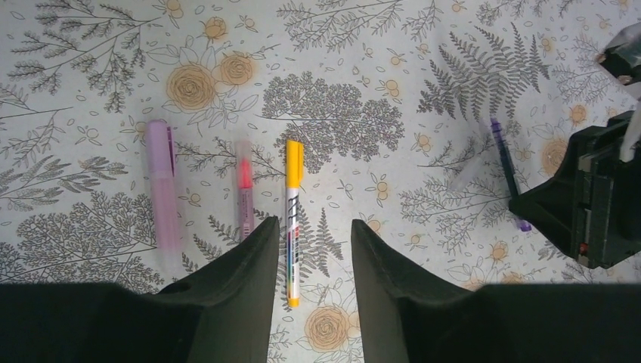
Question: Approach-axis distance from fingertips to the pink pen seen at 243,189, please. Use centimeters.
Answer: Something like 8.6 centimeters.

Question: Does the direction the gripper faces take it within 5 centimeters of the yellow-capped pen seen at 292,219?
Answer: No

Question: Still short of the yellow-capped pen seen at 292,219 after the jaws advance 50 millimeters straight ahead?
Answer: Yes

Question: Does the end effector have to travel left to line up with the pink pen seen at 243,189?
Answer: Yes

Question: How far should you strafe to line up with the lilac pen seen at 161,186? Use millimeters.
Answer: My estimate is 120 millimeters left.

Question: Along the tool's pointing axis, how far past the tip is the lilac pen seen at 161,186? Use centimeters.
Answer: About 7.6 centimeters, forward only.

